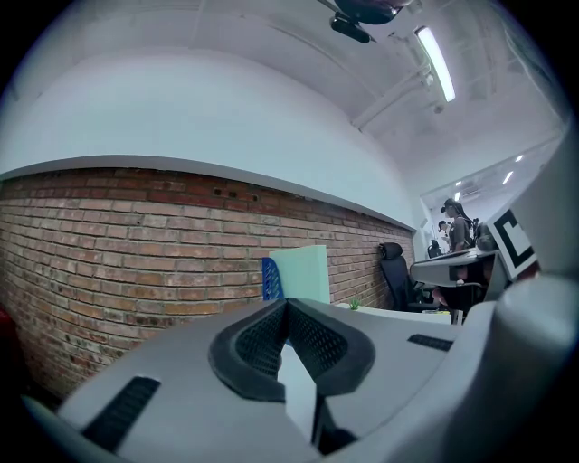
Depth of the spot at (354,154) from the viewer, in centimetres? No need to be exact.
~118 centimetres
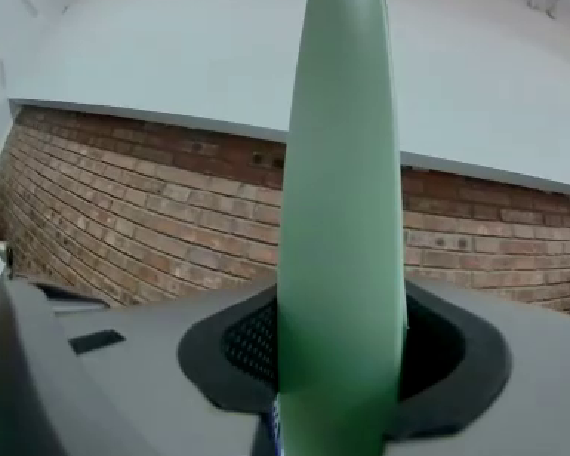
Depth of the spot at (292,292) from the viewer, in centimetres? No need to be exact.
~10 centimetres
